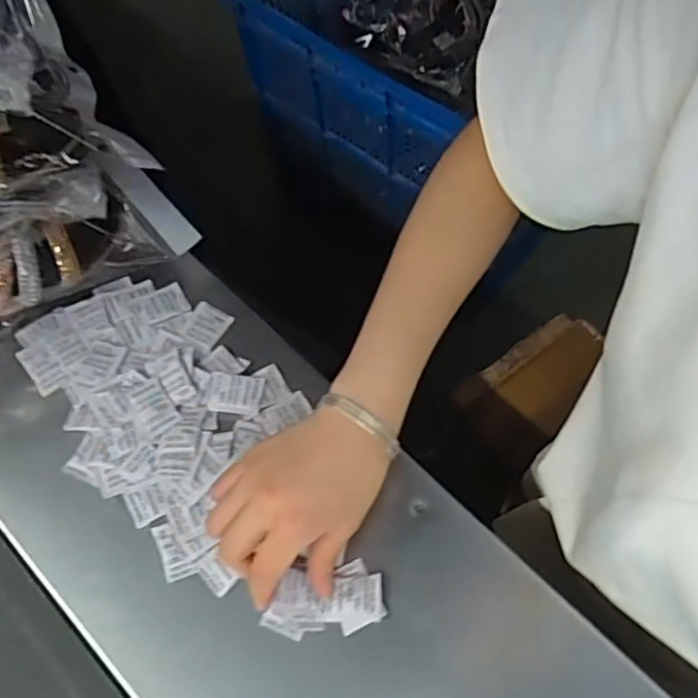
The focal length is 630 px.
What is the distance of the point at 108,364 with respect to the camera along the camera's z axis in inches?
19.05

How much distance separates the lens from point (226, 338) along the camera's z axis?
49.4 centimetres

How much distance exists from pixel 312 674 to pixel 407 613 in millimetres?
71

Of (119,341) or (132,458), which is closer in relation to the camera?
(132,458)

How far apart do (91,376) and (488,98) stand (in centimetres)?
33.0

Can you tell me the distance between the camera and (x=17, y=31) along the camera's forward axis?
0.389 metres

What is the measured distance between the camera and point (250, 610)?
1.273 feet

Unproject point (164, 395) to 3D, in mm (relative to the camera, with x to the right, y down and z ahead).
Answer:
(-134, 37, 462)

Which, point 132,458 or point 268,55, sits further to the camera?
point 268,55

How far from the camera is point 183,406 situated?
0.462 metres

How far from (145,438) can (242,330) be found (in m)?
0.112

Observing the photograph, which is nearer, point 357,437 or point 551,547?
point 357,437

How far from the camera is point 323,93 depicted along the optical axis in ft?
3.552

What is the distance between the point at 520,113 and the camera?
302 mm

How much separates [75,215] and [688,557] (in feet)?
1.447

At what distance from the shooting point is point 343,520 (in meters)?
0.365

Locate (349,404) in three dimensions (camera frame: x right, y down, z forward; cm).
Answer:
(0.1, 3.6, 37.6)

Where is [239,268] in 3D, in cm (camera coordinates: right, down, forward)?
(-20.8, -14.3, 124.5)

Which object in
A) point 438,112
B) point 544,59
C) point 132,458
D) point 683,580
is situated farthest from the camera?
point 438,112

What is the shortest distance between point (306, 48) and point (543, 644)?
91.5 centimetres

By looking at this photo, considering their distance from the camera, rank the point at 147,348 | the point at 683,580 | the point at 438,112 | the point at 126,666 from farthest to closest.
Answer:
the point at 438,112 → the point at 147,348 → the point at 126,666 → the point at 683,580

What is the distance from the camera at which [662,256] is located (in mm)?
257

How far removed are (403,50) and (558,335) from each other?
2.524 ft
